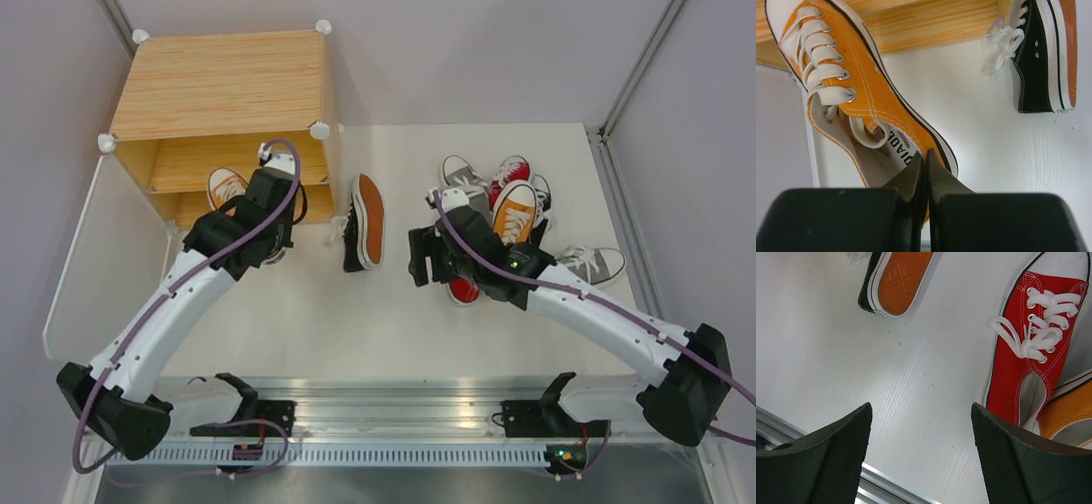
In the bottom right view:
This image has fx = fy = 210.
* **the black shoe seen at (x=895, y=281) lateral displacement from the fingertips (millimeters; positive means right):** -33
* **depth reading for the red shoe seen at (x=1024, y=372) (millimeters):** 255
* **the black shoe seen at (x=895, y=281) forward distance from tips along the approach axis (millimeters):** 192
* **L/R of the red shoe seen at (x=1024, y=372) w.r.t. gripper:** right
